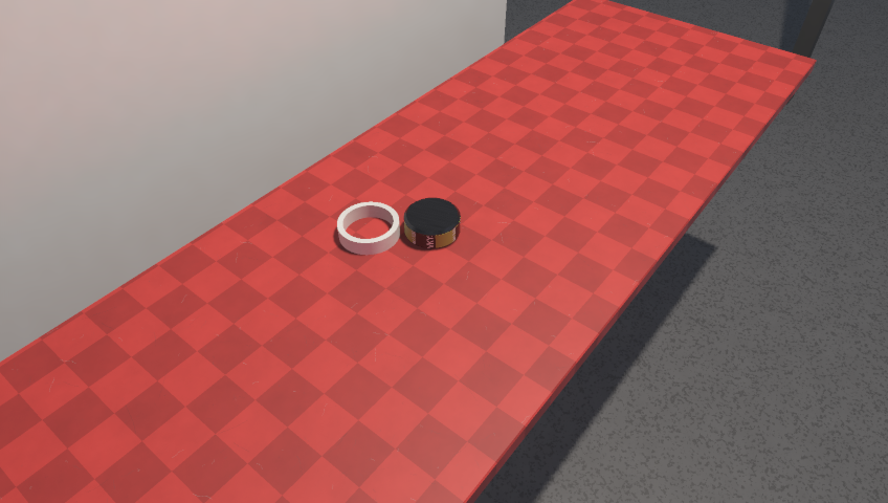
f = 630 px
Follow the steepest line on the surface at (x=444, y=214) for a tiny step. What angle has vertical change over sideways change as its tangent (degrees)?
0
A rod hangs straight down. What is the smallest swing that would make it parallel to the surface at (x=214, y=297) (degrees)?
90
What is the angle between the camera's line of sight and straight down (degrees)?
46
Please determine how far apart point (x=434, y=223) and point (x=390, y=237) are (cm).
6.8
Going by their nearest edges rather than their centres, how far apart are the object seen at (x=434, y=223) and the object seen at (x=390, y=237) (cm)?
0.7
